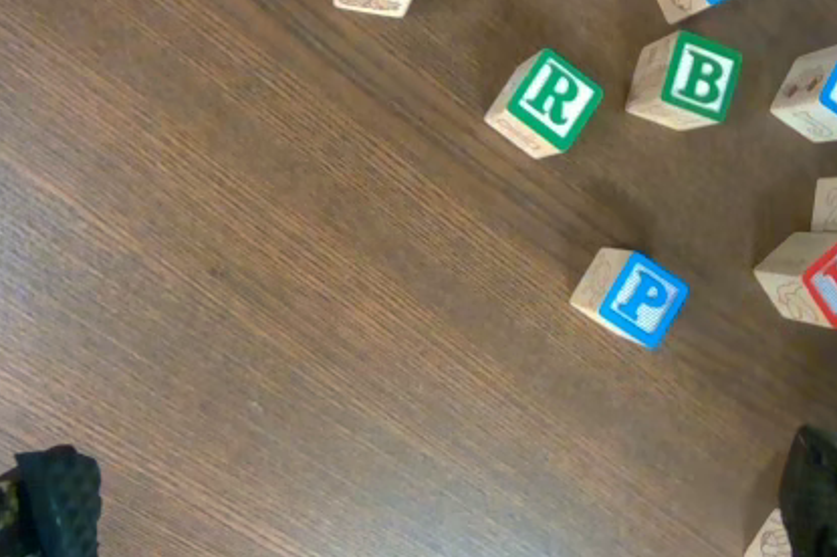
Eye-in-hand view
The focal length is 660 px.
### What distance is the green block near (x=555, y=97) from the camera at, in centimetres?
approx. 25.5 cm

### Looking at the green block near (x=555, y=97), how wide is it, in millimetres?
approx. 29 mm

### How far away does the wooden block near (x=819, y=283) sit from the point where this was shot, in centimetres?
approx. 27.7 cm

